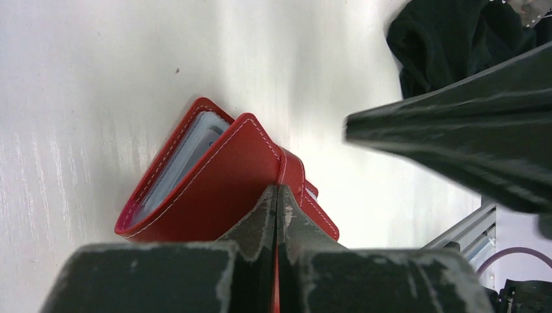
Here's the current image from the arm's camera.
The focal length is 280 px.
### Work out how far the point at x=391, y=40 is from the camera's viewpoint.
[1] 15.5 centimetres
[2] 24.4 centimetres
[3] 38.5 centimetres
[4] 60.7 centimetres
2

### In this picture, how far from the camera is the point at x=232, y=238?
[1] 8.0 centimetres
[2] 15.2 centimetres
1

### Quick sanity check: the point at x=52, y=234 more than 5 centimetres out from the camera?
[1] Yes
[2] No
1

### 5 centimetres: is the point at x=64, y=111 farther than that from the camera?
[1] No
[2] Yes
2

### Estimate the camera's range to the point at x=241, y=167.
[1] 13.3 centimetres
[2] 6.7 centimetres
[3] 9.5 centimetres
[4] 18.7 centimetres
1

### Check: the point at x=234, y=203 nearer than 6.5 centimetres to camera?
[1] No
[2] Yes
1

